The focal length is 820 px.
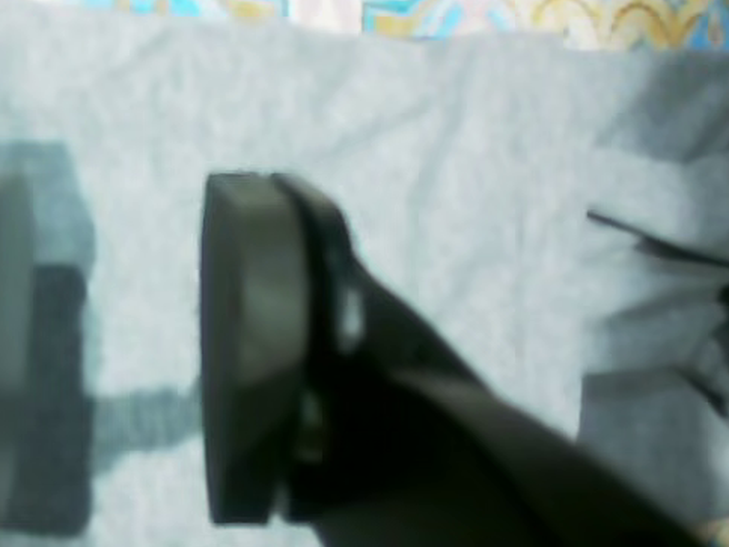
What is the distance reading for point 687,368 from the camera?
0.345 meters

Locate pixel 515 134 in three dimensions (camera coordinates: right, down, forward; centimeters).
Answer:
(4.6, -4.5, 29.1)

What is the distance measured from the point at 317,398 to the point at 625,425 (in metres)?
0.252

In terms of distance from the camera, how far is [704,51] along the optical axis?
352 millimetres

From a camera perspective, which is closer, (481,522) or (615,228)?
(481,522)

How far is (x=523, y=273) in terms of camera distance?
29.1 cm

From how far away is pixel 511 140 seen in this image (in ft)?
0.951

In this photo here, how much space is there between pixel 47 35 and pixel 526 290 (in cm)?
17.5

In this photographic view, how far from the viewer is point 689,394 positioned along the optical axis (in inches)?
13.59

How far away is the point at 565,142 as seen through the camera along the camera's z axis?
30.5 cm

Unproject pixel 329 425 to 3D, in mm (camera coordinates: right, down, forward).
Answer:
(-4, 17, 95)

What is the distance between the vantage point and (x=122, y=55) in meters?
0.207

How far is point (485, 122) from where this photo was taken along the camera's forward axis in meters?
0.284

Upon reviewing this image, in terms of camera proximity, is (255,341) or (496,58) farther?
(496,58)

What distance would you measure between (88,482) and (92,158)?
3.30 inches

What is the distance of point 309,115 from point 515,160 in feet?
0.258

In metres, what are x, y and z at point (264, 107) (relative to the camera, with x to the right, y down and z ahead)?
(-0.029, -0.047, 0.235)

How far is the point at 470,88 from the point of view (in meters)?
0.283

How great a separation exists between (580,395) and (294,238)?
0.237 m

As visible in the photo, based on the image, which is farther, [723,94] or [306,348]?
[723,94]

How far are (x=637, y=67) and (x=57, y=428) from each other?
0.245m
